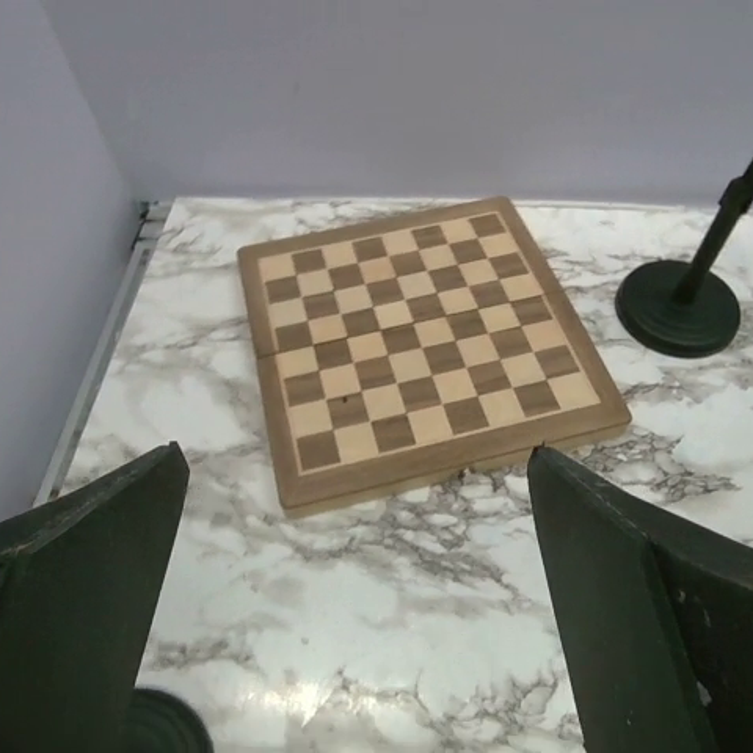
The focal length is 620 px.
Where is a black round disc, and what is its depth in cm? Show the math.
Pixel: (680, 330)
Endpoints: (620, 285), (736, 333)
Apparent span = √((736 − 620)² + (333 − 285)²) = 126 px
Actual span ≈ 11.0 cm
Distance from the camera = focal length × actual span / apparent span = 620 × 11.0 / 126 = 54.1 cm
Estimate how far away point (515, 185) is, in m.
0.671
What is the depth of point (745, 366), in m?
0.548
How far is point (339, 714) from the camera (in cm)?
40.5
